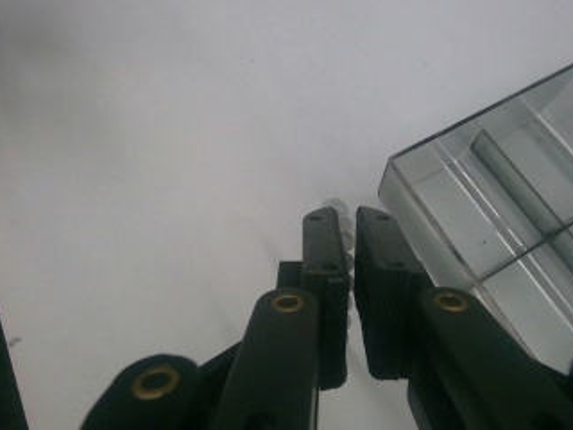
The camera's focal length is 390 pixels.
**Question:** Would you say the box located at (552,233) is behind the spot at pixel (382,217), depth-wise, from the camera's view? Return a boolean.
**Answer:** true

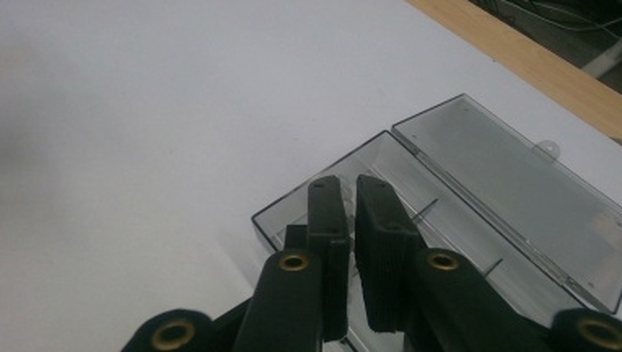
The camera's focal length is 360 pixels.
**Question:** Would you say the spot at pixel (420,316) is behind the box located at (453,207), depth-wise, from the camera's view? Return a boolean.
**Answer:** false

